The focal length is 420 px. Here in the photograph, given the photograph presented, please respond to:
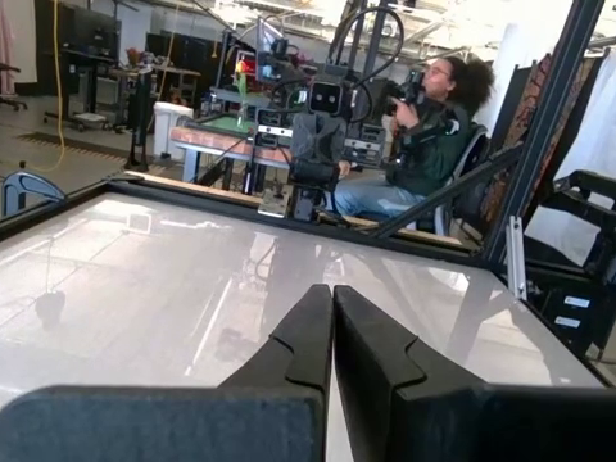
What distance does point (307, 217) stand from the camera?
0.769 metres

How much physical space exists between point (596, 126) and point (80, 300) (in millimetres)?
2963

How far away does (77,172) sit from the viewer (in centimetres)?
343.7

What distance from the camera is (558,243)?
2.648 metres

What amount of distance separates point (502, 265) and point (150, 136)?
165.96 inches

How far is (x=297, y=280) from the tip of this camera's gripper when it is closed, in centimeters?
46.1

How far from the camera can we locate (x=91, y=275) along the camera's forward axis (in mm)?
468

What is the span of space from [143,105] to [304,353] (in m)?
4.623

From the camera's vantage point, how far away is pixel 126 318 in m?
0.405

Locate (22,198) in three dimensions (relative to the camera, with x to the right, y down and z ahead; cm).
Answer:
(-43.4, -5.0, 61.5)

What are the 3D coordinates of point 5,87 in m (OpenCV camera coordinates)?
(-3.404, -1.612, 4.551)

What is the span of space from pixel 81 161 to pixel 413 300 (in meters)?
3.983

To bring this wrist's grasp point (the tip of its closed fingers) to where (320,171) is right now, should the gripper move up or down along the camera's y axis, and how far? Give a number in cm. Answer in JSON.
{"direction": "up", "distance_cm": 12.4}

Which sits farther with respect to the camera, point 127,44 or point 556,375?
point 127,44

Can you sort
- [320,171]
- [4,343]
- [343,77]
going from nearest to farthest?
[4,343] → [343,77] → [320,171]

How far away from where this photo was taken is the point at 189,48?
14.596 ft

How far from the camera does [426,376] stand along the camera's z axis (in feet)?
0.201

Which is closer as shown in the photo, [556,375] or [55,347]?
[55,347]

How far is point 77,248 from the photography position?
521mm

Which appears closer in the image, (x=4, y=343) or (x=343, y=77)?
(x=4, y=343)

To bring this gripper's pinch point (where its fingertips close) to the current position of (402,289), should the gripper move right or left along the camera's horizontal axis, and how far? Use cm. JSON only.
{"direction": "right", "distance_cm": 13.1}

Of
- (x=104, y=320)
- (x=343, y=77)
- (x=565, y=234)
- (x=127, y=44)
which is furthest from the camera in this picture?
(x=127, y=44)

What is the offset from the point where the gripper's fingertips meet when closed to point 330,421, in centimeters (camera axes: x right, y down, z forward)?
(1.1, 13.4, 22.4)

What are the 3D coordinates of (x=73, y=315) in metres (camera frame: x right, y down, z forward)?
(-0.226, 0.081, 0.392)

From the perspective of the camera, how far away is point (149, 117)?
4292mm

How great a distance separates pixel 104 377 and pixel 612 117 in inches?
115.41

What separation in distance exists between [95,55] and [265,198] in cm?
465.0
